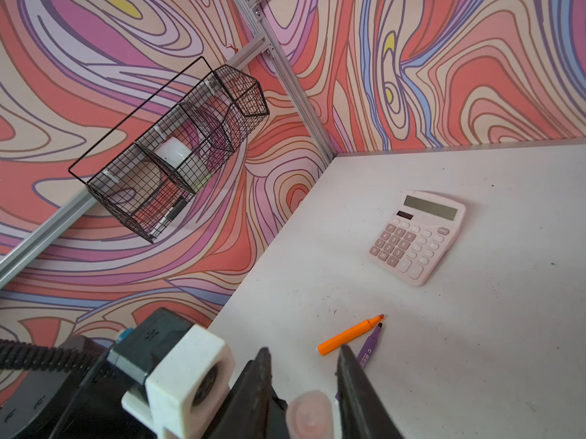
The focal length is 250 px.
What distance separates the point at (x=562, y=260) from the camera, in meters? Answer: 0.301
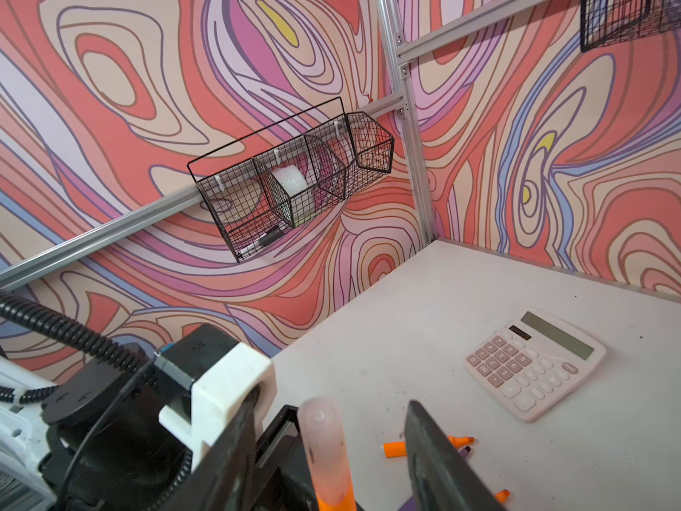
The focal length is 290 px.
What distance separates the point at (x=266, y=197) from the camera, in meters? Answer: 0.606
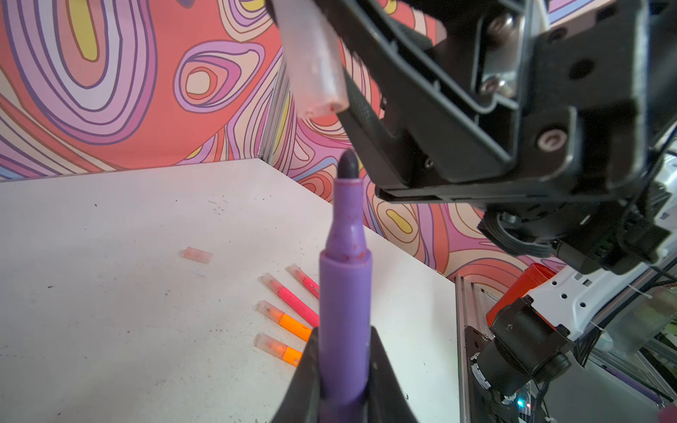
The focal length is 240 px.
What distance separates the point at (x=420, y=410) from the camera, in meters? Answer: 0.312
